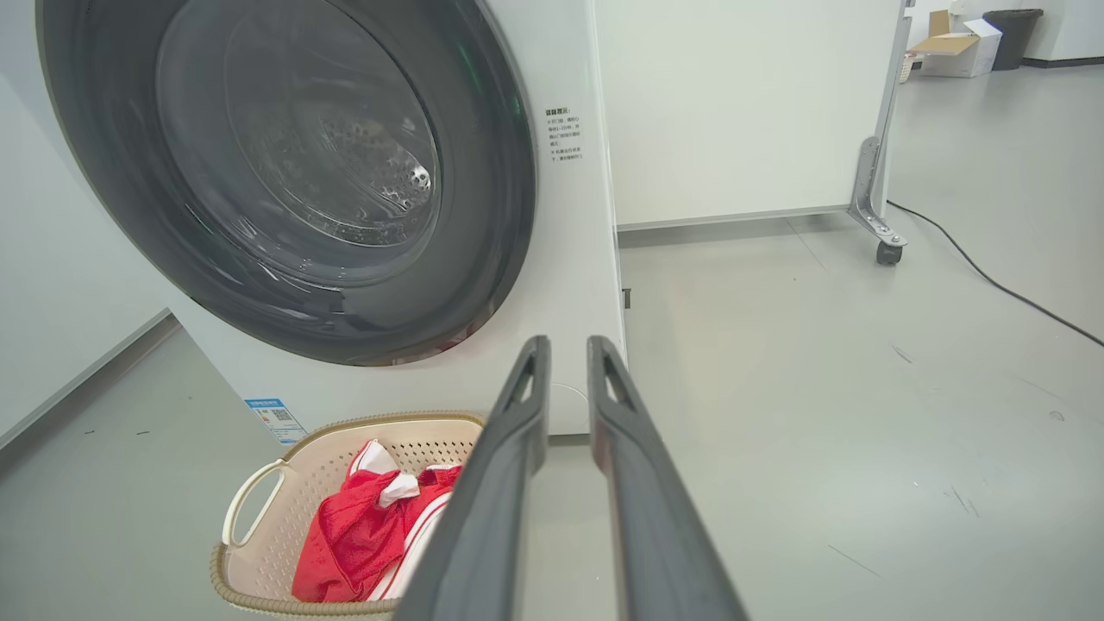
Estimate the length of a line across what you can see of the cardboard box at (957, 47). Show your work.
True span ≈ 34.3 cm
Edge pixels: (925, 40), (994, 56)
Span in the image = sqrt((994 - 925)^2 + (56 - 40)^2) = 71 px
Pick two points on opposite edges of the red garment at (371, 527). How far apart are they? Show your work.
True span ≈ 10.0 cm
Edge pixels: (330, 497), (404, 551)
Span in the image = sqrt((404 - 330)^2 + (551 - 497)^2) = 92 px
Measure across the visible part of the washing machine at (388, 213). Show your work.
True span ≈ 51.1 cm
Edge pixels: (117, 223), (612, 206)
Span in the image = sqrt((612 - 117)^2 + (223 - 206)^2) = 495 px
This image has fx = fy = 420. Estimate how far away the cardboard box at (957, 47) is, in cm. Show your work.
Distance = focal length * true span / span in the image = 420 * 34.3 / 71 = 202.9 cm
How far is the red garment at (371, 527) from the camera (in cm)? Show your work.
Distance = focal length * true span / span in the image = 420 * 10.0 / 92 = 45.7 cm
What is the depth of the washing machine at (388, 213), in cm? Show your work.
Distance = focal length * true span / span in the image = 420 * 51.1 / 495 = 43.4 cm
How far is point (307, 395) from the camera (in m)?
0.589
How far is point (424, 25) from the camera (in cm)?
29.8
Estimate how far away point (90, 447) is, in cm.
80.2
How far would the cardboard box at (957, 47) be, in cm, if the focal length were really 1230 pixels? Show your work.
Distance = focal length * true span / span in the image = 1230 * 34.3 / 71 = 594.2 cm
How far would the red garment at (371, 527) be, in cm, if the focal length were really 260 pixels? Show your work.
Distance = focal length * true span / span in the image = 260 * 10.0 / 92 = 28.3 cm
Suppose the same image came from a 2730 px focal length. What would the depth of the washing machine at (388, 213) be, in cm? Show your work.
Distance = focal length * true span / span in the image = 2730 * 51.1 / 495 = 281.8 cm
